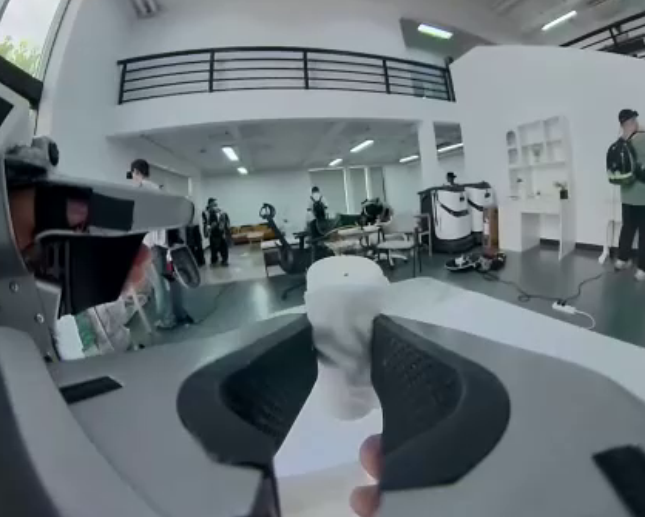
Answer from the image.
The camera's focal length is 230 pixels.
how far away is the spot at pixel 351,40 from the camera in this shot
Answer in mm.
Around 2873 millimetres.
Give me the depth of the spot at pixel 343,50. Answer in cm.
Around 291.6 centimetres.
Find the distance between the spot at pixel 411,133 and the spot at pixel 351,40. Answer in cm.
Around 247.3 centimetres.
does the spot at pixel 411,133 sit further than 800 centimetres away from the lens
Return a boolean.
False
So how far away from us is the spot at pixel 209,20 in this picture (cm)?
Around 234.5 centimetres.
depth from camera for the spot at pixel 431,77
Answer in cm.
Around 336.4 centimetres.
